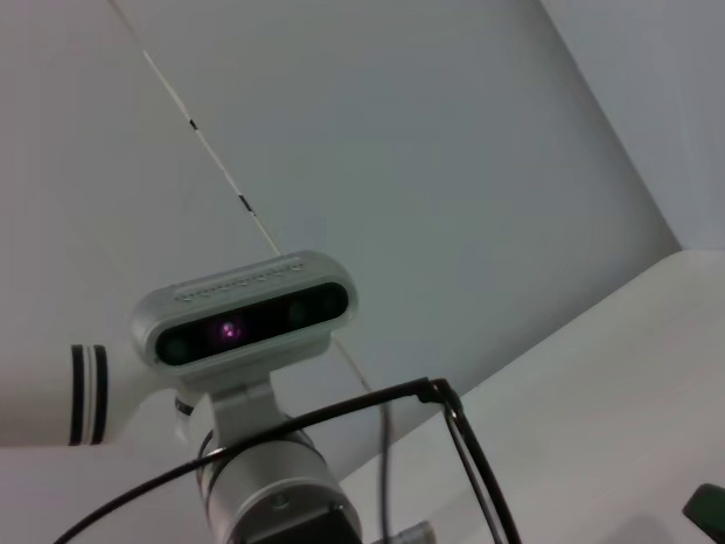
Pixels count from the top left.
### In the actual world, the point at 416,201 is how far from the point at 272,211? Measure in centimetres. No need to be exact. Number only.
15

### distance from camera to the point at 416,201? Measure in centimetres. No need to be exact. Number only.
74

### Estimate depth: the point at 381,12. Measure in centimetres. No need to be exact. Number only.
71

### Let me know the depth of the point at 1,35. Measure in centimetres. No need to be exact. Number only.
63

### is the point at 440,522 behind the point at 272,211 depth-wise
no

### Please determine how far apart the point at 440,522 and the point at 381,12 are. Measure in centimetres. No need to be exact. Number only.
48

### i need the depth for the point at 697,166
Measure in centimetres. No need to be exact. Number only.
70

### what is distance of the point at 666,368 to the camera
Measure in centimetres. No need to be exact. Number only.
61

